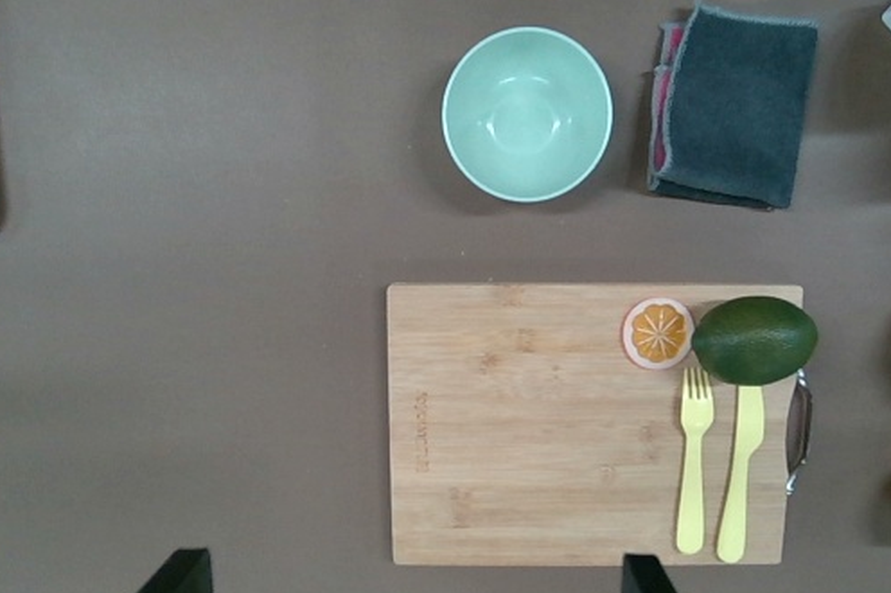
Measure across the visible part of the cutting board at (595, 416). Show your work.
True size ≈ 23.6 cm
Edge pixels: (595, 284), (595, 563)
Apparent size = 563 - 284 = 279 px
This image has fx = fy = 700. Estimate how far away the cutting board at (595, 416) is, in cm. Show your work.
Distance = focal length × true size / apparent size = 700 × 23.6 / 279 = 59.2 cm
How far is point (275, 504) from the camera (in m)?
0.594
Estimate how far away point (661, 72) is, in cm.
52.4
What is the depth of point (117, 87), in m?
0.543
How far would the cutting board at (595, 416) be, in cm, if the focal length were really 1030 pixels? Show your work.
Distance = focal length × true size / apparent size = 1030 × 23.6 / 279 = 87.1 cm
